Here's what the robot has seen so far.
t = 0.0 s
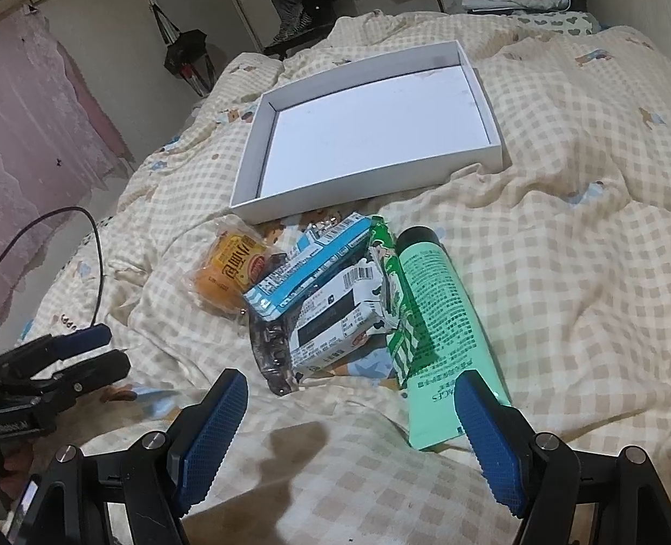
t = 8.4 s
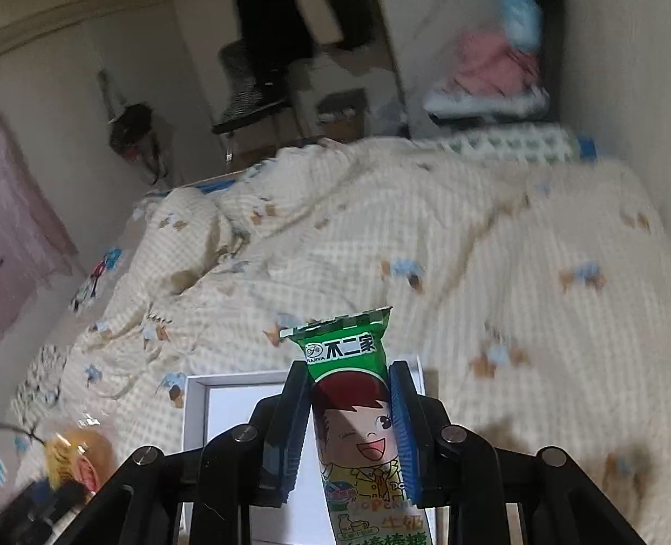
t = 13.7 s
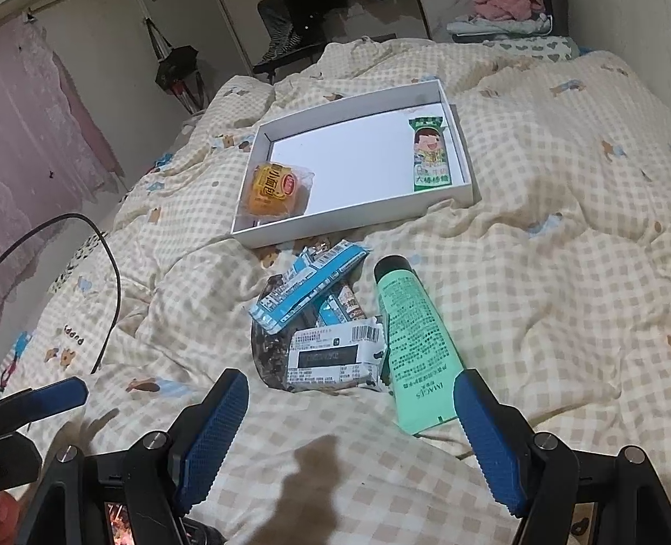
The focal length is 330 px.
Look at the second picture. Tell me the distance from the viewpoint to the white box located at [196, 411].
around 0.33 m

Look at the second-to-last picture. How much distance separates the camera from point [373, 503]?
around 0.09 m

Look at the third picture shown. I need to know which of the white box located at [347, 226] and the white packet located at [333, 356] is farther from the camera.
the white box

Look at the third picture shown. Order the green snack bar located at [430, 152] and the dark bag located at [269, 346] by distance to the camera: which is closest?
the dark bag

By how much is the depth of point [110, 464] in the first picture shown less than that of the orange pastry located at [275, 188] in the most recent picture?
0.29 m

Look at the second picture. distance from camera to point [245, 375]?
around 0.33 m

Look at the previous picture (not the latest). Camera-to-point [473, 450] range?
around 0.07 m

